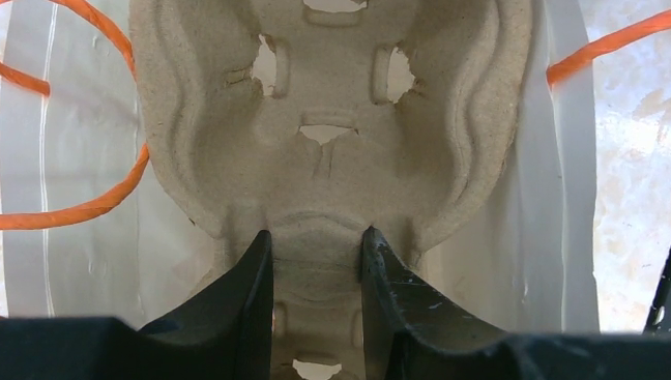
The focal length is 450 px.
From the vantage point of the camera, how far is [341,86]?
0.16 metres

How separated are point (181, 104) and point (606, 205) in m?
0.34

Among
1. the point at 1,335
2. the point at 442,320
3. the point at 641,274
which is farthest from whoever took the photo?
the point at 641,274

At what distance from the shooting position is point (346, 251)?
13.9 cm

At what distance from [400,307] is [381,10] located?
3.71 inches

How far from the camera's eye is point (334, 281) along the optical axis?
0.476 feet

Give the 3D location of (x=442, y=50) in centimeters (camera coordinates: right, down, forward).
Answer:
(3.0, -3.9, 12.6)

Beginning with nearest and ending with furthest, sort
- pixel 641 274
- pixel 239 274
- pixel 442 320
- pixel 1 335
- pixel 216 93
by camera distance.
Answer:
pixel 1 335
pixel 442 320
pixel 239 274
pixel 216 93
pixel 641 274

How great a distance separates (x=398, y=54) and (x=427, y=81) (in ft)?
0.10

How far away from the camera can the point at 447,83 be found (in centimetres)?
12.3

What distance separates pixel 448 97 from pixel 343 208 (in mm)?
45

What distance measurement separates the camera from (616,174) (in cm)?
34.7

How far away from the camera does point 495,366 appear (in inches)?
1.62

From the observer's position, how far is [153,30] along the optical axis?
0.374ft

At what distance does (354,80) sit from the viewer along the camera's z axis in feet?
0.51

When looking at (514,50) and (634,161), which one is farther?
(634,161)

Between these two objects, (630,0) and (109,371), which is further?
(630,0)

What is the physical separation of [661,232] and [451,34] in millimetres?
313

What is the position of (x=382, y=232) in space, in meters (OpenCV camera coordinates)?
(0.015, 0.013, 0.141)

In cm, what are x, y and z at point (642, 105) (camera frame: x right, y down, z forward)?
(23.5, -6.5, 34.6)

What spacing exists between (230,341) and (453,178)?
3.31 inches

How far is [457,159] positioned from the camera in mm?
127

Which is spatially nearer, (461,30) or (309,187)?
(461,30)
